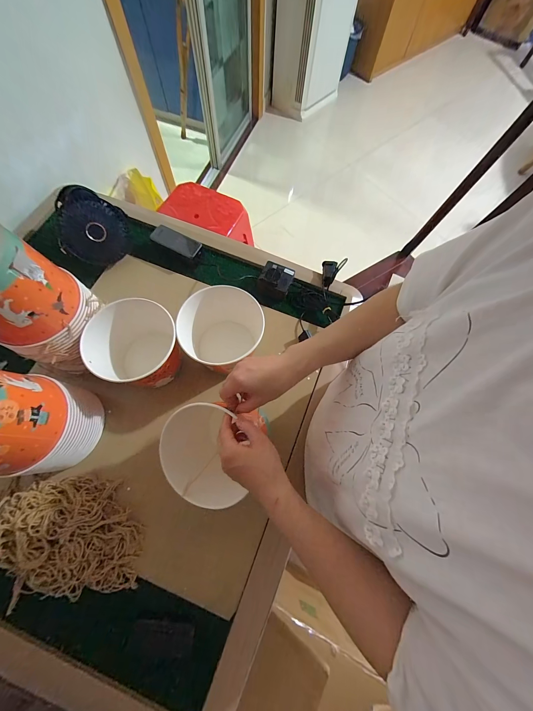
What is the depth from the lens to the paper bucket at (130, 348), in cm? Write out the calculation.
Edge pixels: (79, 348), (180, 348)
Real size across the view ≈ 20.6 cm
Size in the image = 180 - 79 = 101 px
Focal length ≈ 260 px
Depth = focal length × real size / size in the image = 260 × 20.6 / 101 = 53.0 cm
